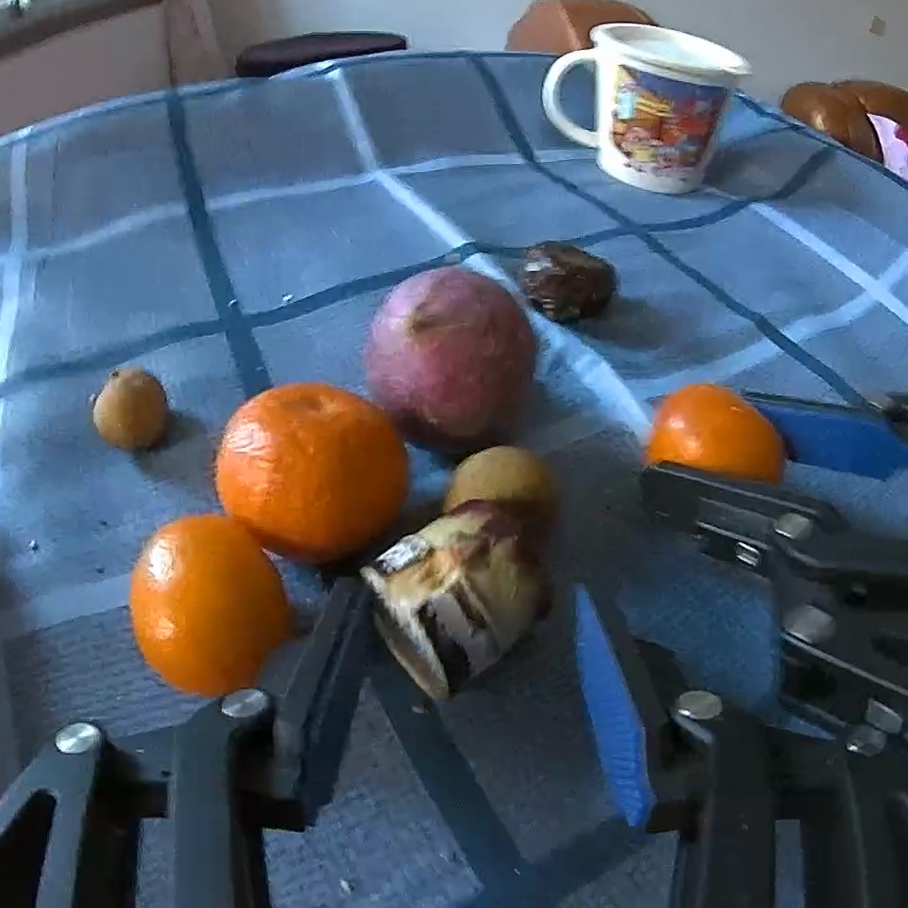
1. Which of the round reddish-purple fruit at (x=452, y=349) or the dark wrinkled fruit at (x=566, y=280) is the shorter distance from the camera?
The round reddish-purple fruit
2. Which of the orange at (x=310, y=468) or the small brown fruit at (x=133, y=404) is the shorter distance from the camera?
The orange
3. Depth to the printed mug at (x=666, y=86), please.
269 mm
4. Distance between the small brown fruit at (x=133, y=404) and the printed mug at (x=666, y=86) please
309 mm
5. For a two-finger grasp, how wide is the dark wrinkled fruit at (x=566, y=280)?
36 mm
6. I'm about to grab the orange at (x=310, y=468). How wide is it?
45 mm
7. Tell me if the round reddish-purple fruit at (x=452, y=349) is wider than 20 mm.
Yes
